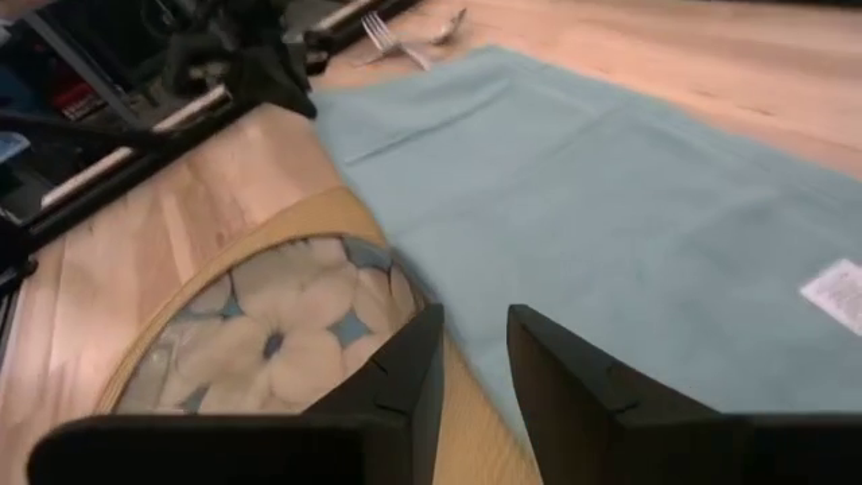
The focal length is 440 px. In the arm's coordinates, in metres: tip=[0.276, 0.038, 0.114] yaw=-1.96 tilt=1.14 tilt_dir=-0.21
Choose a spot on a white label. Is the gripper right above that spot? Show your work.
White label: at (833, 290)
Going straight down, the gripper lands at: (559, 466)
Gap right in the image ≈ 0.141 m
Gap up in the image ≈ 0.064 m
Image right, in the arm's axes = (cos(yaw), sin(yaw)) = (cos(-1.96), sin(-1.96)) = (-0.379, -0.925)
Image up, in the arm's axes = (-sin(yaw), cos(yaw)) = (0.925, -0.379)
Move = gap right × image right + gap up × image up = 0.141 × (-0.379, -0.925) + 0.064 × (0.925, -0.379) = (0.006, -0.155) m
Target = tip + move = (0.276, 0.038) + (0.006, -0.155) = (0.282, -0.117) m
Distance to move = √(0.006² + (-0.155)²) = 0.155 m
Lined up (within 0.02 m)? 0.155 ≥ 0.02, so no
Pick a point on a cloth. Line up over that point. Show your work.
Cloth: at (563, 201)
Going straight down, the gripper lands at: (559, 466)
Gap right in the image ≈ 0.035 m
Gap up in the image ≈ 0.169 m
Image right, in the arm's axes = (cos(yaw), sin(yaw)) = (cos(-1.96), sin(-1.96)) = (-0.379, -0.925)
Image up, in the arm's axes = (-sin(yaw), cos(yaw)) = (0.925, -0.379)
Move = gap right × image right + gap up × image up = 0.035 × (-0.379, -0.925) + 0.169 × (0.925, -0.379) = (0.143, -0.096) m
Target = tip + move = (0.276, 0.038) + (0.143, -0.096) = (0.419, -0.058) m
Distance to move = √(0.143² + (-0.096)²) = 0.172 m
Already lined up (within 0.02 m)? 0.172 ≥ 0.02, so no
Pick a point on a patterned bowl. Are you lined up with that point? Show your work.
Patterned bowl: at (288, 322)
Going straight down, the gripper lands at: (559, 466)
Gap right in the image ≈ -0.160 m
Gap up in the image ≈ 0.103 m
Image right, in the arm's axes = (cos(yaw), sin(yaw)) = (cos(-1.96), sin(-1.96)) = (-0.379, -0.925)
Image up, in the arm's axes = (-sin(yaw), cos(yaw)) = (0.925, -0.379)
Move = gap right × image right + gap up × image up = -0.160 × (-0.379, -0.925) + 0.103 × (0.925, -0.379) = (0.156, 0.109) m
Target = tip + move = (0.276, 0.038) + (0.156, 0.109) = (0.432, 0.147) m
Distance to move = √(0.156² + 0.109²) = 0.190 m
Lined up (within 0.02 m)? 0.190 ≥ 0.02, so no
